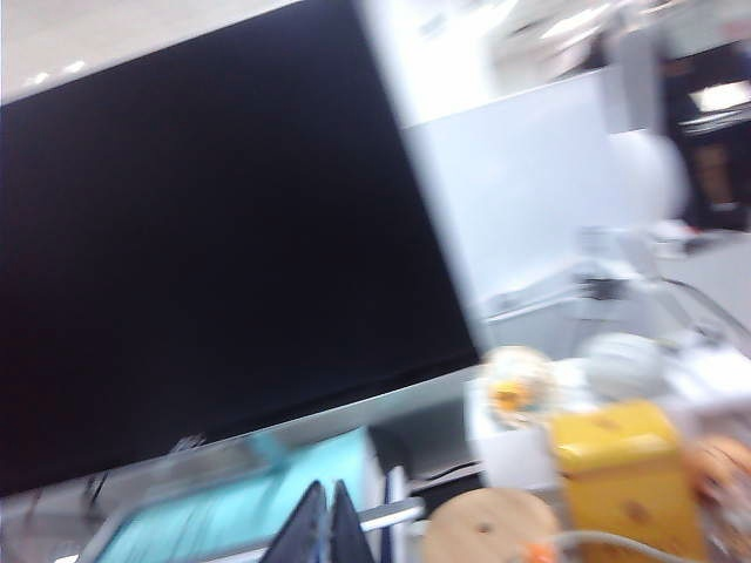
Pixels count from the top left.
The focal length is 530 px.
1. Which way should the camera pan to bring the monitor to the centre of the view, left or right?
Left.
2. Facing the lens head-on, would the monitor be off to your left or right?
Right.
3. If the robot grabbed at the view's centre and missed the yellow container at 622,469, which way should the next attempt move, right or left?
Right.
